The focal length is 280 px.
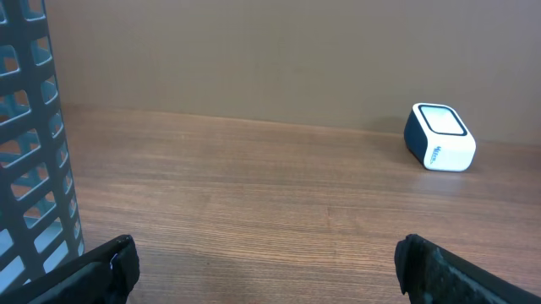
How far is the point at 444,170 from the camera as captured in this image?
497mm

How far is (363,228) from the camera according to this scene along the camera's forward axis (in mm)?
354

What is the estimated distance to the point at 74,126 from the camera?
54.0cm

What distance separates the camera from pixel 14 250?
161 mm

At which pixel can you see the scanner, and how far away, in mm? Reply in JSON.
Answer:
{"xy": [441, 137], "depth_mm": 475}

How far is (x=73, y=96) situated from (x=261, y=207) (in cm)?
54.3

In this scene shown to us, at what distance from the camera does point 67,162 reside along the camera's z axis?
0.202 meters

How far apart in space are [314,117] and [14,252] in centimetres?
54.2

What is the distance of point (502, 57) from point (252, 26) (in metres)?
0.501

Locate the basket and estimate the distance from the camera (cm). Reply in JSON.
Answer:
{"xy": [30, 152], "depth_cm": 16.3}

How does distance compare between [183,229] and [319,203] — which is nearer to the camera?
[183,229]

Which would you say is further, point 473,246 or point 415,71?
point 415,71

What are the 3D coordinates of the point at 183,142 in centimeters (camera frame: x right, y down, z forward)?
(-16.6, -2.1, 51.8)

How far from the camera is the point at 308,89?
59.2cm

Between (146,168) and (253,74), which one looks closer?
(146,168)

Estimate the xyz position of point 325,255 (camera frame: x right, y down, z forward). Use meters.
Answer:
(0.061, 0.117, 0.313)

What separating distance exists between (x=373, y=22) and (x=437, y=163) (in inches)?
11.37

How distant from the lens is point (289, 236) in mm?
335

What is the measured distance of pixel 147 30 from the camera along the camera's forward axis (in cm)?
54.6
